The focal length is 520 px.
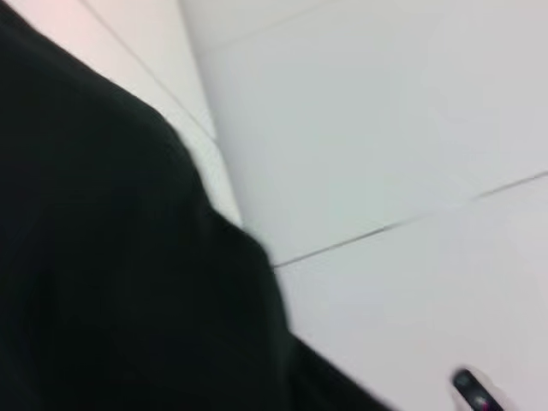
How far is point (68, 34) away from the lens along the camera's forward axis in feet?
1.23

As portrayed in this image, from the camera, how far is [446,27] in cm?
71.3

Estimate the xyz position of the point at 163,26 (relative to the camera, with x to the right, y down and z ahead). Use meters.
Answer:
(-0.135, -0.237, 0.684)

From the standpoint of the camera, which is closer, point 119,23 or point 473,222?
point 119,23

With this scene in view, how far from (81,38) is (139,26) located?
18.5cm

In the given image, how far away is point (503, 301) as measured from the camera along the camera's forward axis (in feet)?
2.19

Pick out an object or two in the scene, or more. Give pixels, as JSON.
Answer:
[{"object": "shirt", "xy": [112, 258]}]

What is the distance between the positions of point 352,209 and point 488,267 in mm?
187

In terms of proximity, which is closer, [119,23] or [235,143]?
[119,23]

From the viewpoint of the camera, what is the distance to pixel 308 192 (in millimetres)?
723

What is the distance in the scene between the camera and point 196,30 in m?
0.78

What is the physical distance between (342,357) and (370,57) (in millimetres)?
410

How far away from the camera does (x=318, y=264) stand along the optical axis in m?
0.71

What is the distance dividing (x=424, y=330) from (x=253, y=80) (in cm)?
41.7

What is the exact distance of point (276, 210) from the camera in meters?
0.73

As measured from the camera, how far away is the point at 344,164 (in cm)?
71.8

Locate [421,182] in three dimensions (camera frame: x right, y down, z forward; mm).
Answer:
(204, -34, 697)
